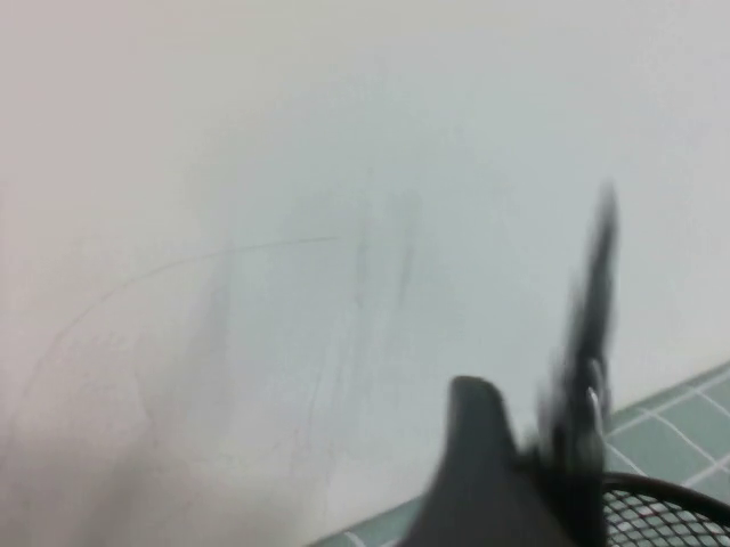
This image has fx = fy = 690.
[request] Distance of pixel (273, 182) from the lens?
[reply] 8.5 in.
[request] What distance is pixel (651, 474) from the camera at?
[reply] 12.8 in.
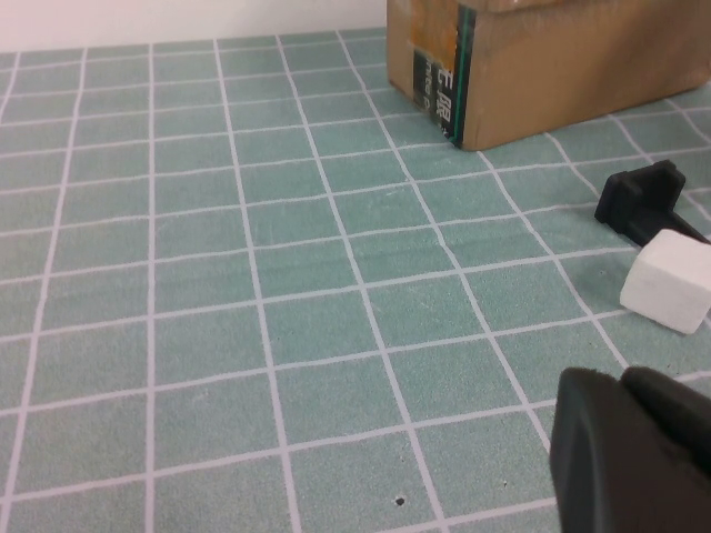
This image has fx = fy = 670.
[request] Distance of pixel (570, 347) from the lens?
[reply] 11.5 in.
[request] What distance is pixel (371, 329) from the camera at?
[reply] 11.7 in.
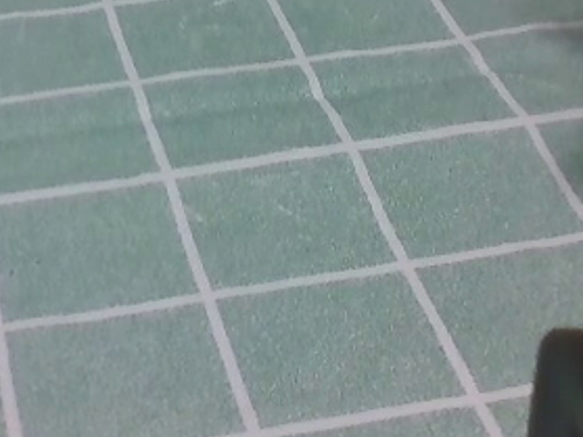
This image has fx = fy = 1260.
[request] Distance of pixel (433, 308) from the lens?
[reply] 11.6 in.
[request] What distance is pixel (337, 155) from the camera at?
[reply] 13.0 in.
